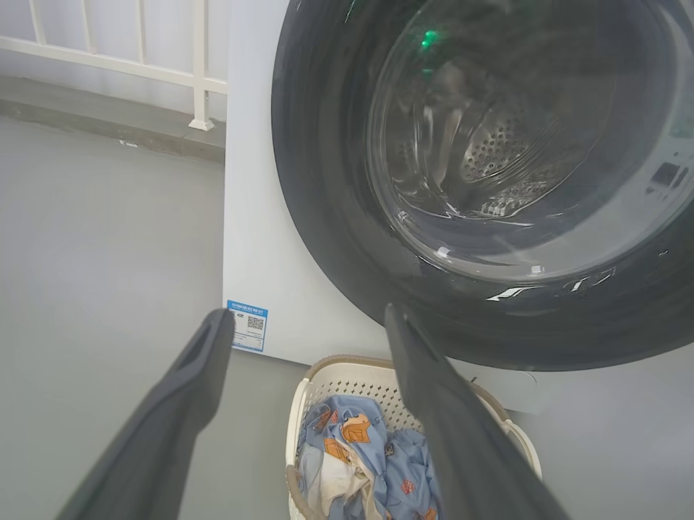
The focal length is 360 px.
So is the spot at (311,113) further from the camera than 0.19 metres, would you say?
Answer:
yes
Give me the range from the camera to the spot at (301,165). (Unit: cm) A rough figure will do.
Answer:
37 centimetres
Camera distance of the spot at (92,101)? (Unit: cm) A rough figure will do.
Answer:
117 centimetres
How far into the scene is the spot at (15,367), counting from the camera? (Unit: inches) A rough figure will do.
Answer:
20 inches
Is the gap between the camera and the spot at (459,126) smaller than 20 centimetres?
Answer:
no
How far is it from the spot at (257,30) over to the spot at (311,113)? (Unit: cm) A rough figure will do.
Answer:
9 centimetres
